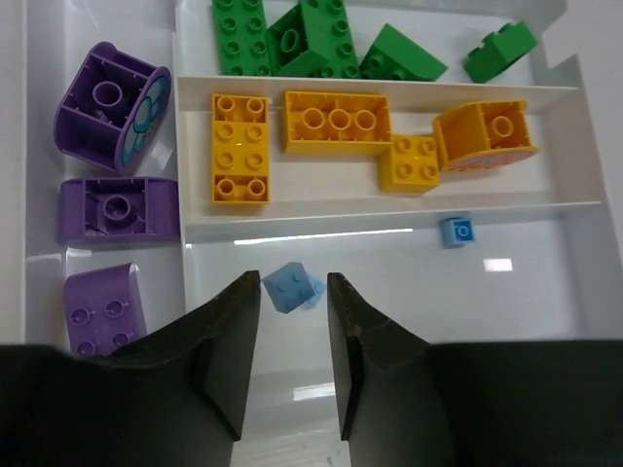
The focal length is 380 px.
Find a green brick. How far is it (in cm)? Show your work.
Location: (502, 48)
Endpoints: (486, 36), (509, 66)
Span in the image = sqrt((509 - 486)**2 + (66 - 36)**2) = 38 px
Physical span ~ 2.6 cm
Distance = focal length * physical span / span in the image = 380 * 2.6 / 38 = 26.0 cm
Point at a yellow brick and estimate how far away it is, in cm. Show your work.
Location: (407, 167)
Endpoints: (379, 163), (437, 163)
Span in the image = 437 - 379 = 58 px
Physical span ~ 3.6 cm
Distance = focal length * physical span / span in the image = 380 * 3.6 / 58 = 23.6 cm
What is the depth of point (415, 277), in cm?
24.1
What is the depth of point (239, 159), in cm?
20.8
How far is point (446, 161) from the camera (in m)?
0.230
